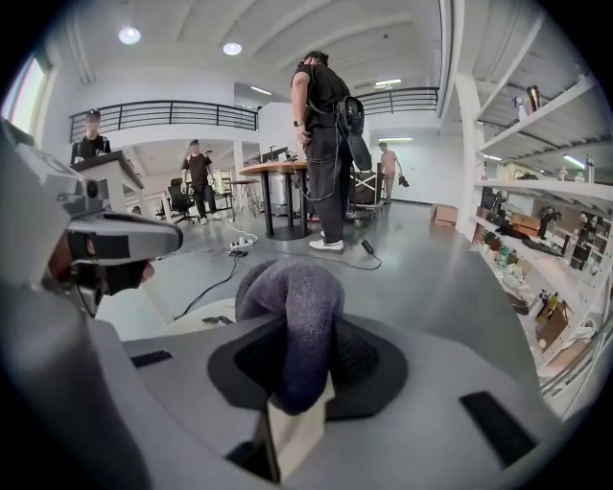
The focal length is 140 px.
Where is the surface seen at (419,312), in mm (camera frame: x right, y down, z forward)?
(543, 329, 558)

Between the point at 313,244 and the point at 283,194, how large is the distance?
1.559 meters

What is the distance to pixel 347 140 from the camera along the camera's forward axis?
0.806 meters

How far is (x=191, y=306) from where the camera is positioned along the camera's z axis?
629 mm

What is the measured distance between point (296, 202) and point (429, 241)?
188.1cm

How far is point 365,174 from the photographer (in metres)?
2.181

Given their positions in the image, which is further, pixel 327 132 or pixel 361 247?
pixel 361 247

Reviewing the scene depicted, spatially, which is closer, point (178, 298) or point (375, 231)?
point (178, 298)

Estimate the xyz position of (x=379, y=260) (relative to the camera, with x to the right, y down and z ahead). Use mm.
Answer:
(558, 120, 1038)

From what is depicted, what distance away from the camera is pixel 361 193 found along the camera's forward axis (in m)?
2.285

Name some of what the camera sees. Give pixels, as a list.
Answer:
- bin lid (204, 312)
- cloth (292, 302)

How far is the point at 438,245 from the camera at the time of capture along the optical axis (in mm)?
1194

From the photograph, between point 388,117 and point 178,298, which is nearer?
point 178,298

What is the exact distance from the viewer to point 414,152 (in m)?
3.602

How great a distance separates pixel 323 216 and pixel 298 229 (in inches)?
31.19

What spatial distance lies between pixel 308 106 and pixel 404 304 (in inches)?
52.09

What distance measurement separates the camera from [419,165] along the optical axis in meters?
3.659

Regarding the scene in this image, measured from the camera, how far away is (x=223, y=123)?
11.615 feet
